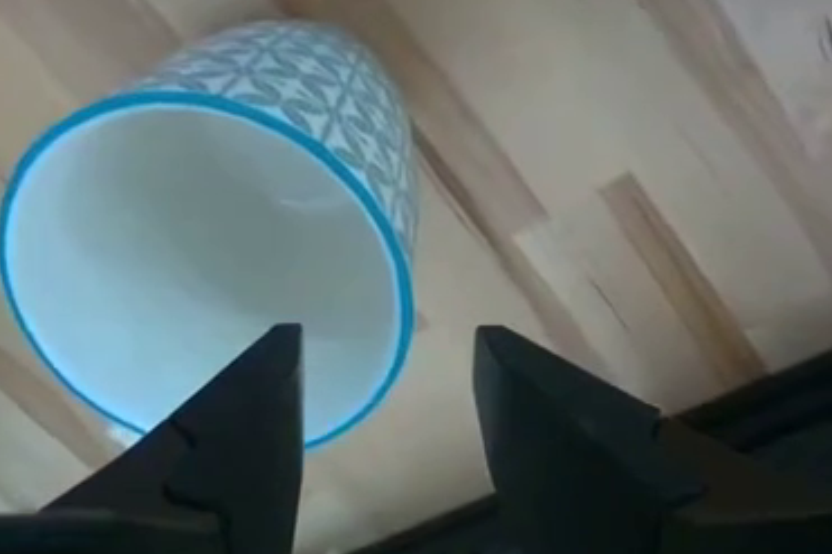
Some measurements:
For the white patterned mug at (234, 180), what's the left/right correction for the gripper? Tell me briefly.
4.6 centimetres to the left or so.

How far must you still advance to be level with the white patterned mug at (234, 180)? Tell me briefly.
13.8 centimetres more.

